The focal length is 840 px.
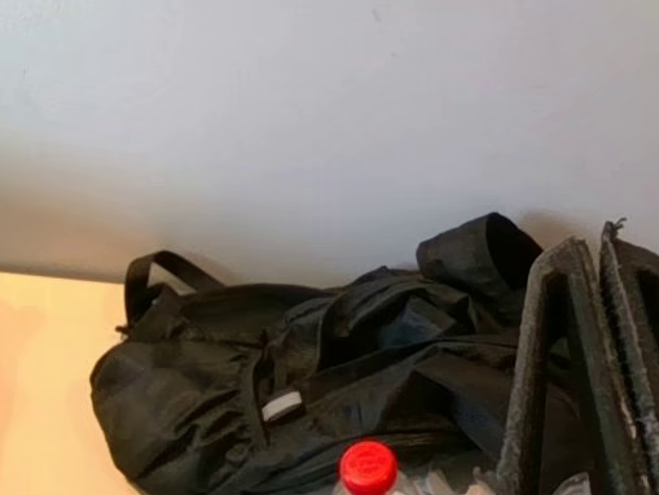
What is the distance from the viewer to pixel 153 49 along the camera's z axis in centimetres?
67.4

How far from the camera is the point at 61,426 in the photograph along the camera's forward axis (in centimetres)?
75.8

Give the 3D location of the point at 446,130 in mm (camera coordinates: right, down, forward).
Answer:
(94, -92, 662)

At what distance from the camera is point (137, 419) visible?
26.46 inches

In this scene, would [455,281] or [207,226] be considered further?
[207,226]

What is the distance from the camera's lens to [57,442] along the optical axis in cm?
74.8

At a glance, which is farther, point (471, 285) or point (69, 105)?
point (69, 105)

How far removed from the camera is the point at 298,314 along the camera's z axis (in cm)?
72.9

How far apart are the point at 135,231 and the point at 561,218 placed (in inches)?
15.65

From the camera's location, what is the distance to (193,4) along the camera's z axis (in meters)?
0.637

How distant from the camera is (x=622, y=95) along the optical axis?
60.1 cm

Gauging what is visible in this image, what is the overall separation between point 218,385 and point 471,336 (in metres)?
0.198

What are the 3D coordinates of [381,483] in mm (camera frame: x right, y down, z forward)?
(29, 131, 457)

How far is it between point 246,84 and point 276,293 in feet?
0.620

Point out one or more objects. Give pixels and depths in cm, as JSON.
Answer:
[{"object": "crumpled black bag", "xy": [269, 388], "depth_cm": 67.6}]

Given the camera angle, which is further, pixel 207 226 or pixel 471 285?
pixel 207 226

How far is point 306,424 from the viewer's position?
62.6 cm

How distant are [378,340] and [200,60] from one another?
261 mm
